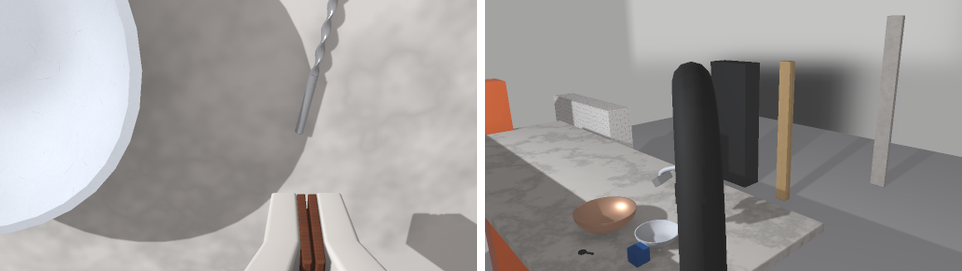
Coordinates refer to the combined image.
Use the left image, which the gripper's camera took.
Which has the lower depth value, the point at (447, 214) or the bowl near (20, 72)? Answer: the bowl near (20, 72)
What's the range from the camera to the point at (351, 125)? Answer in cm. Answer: 15 cm
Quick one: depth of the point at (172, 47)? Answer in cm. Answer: 14 cm
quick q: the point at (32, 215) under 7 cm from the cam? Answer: no
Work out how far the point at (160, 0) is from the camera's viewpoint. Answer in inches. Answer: 5 in
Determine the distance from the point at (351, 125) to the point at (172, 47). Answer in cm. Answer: 7 cm
